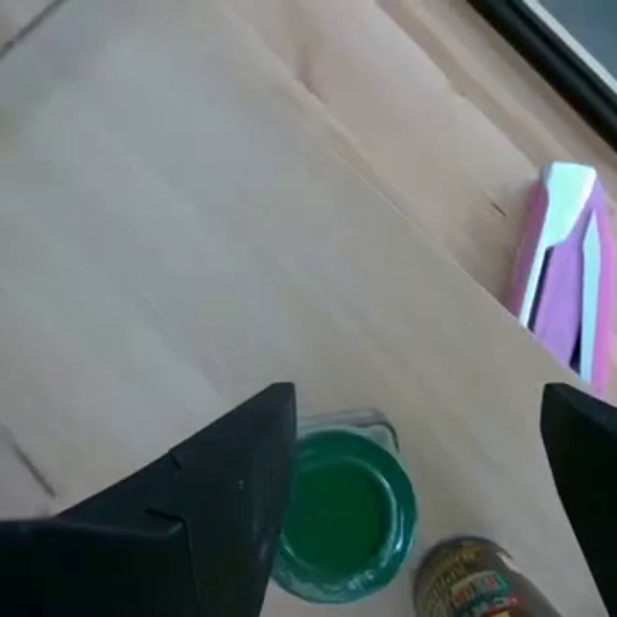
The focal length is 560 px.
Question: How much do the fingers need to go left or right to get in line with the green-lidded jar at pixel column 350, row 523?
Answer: Left by 1.5 centimetres

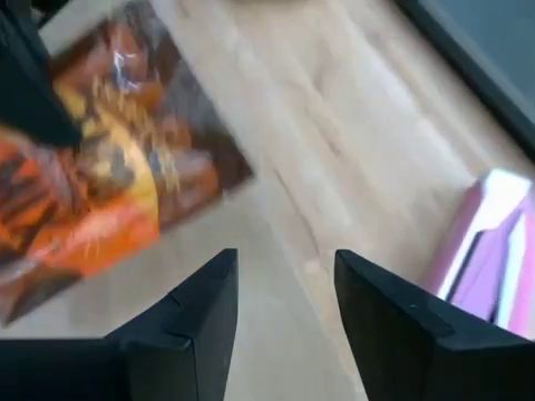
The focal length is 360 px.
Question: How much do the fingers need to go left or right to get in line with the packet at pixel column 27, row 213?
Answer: Left by 10.4 centimetres

